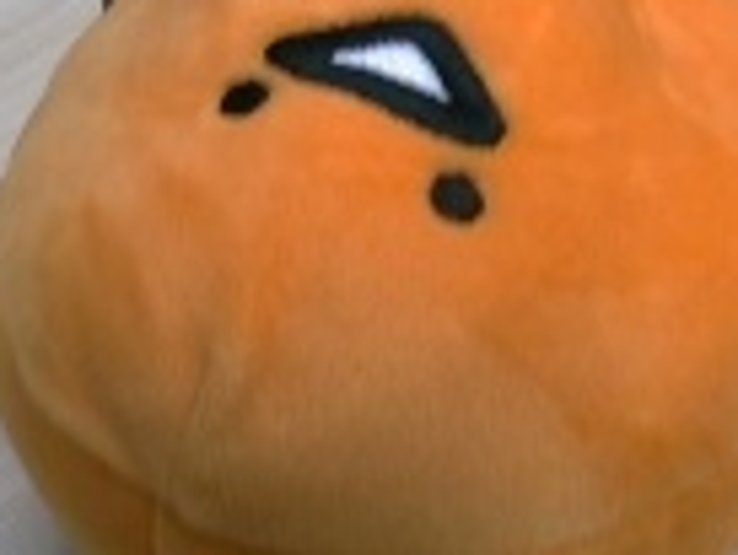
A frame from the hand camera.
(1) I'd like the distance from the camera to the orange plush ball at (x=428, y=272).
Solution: 120 millimetres
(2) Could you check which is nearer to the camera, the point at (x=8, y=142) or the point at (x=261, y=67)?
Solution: the point at (x=261, y=67)
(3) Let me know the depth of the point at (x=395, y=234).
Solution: 121 millimetres
